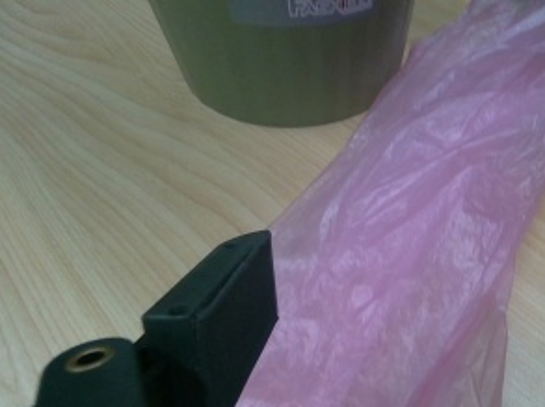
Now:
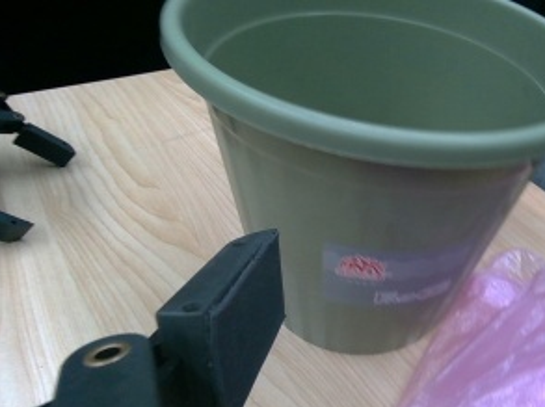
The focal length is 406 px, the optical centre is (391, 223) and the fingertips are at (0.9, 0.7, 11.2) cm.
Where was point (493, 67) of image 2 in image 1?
out of view
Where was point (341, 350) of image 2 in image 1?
[280, 125]
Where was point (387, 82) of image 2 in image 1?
out of view
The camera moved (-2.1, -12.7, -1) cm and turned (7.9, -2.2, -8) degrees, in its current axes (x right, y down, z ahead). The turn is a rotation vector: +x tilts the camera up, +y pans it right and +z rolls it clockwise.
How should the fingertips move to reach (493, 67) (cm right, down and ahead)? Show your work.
Same point in image 1: out of view, so can't triangulate
Estimated depth: about 26.8 cm
Right of the camera = (x - centre x) * depth / focal length = (493 - 391) * 26.8 / 406 = 6.7 cm
Down from the camera = (y - centre y) * depth / focal length = (67 - 223) * 26.8 / 406 = -10.3 cm
Offset = (right, down, depth) - fingertips = (6.7, -10.3, 26.8) - (0.9, 0.7, 11.2) = (5.8, -11.0, 15.6) cm
Between the fingers? no
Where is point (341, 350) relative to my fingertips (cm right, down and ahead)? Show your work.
Same point in image 1: (280, 125)
Lens distortion: small
Without the rotation = (280, 125) rotated by (-7.9, 2.2, 8) degrees = (309, 170)
Disparity in y = 170 - 350 = -180 px
Pixels from centre = 170 - 223 = -53 px
Depth = (focal length * move down - pixels from centre * move ahead) / disparity = (406 * (-12.7) - (-53) * (-1)) / (-180) = (-5156.2 - 53) / (-180) = -5209.2 / (-180) = 28.9 cm
Right of the camera = (x - centre x) * depth / focal length = (341 - 391) * 28.9 / 406 = -3.6 cm
Down from the camera = (y - centre y) * depth / focal length = (350 - 223) * 28.9 / 406 = 9.0 cm
Offset = (right, down, depth) - fingertips = (-3.6, 9.0, 28.9) - (0.9, 0.7, 11.2) = (-4.5, 8.3, 17.7) cm
Between the fingers? no
